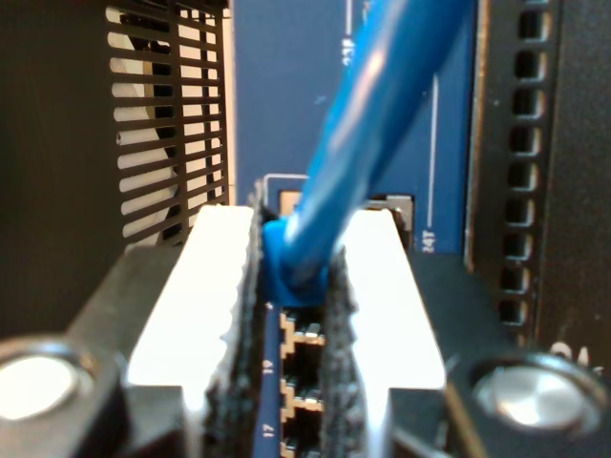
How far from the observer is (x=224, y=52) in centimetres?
50.5

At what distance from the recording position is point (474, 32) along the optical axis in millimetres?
100

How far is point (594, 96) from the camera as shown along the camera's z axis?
90 mm

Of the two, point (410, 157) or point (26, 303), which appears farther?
point (26, 303)

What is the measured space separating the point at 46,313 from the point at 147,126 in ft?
0.465

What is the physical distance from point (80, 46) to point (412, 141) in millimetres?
257

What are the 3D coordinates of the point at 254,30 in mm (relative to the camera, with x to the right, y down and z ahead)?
(-11, -36, 107)

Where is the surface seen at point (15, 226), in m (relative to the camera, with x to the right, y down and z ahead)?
(-0.135, 0.000, 0.267)

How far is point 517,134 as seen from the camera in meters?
0.095

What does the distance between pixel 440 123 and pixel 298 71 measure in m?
0.027

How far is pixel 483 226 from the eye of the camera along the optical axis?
99mm

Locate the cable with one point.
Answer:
[382,114]

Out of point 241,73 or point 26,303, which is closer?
point 241,73

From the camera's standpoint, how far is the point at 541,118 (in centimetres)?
9.3

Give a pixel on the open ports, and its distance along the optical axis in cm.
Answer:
(301, 335), 11.6 cm

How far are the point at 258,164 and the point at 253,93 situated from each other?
0.013 meters

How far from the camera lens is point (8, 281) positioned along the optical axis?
10.39 inches

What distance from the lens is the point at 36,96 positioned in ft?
0.906
